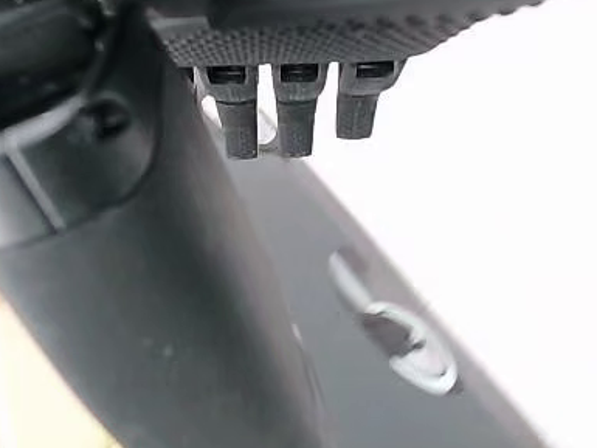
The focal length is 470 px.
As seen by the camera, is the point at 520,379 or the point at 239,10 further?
the point at 520,379

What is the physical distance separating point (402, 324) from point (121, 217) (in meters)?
0.638

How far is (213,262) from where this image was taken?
0.236 ft

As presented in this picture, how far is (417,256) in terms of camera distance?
27.22 inches

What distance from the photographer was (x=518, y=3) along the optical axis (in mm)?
63

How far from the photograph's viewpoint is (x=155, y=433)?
0.080m

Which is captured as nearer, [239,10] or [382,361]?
[239,10]

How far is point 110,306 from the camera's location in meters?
0.064

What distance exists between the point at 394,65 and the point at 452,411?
0.559 metres

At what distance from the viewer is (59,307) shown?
63mm

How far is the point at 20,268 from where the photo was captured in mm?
59

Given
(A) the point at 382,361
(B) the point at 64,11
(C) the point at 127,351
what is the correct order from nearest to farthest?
(B) the point at 64,11 < (C) the point at 127,351 < (A) the point at 382,361

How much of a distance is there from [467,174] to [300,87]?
564 mm

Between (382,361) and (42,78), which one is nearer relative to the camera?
(42,78)

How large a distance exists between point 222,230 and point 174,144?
17 millimetres

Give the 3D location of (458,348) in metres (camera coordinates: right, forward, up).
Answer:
(0.208, 0.659, -0.162)

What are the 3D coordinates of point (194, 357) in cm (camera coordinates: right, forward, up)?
(-1.7, 7.4, -2.1)

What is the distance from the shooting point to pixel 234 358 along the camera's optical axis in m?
0.080

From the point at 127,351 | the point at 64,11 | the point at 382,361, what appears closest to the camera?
the point at 64,11

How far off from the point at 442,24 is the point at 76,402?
37.7cm

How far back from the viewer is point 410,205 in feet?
2.288

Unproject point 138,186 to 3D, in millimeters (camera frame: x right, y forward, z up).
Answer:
(-21, 58, 5)
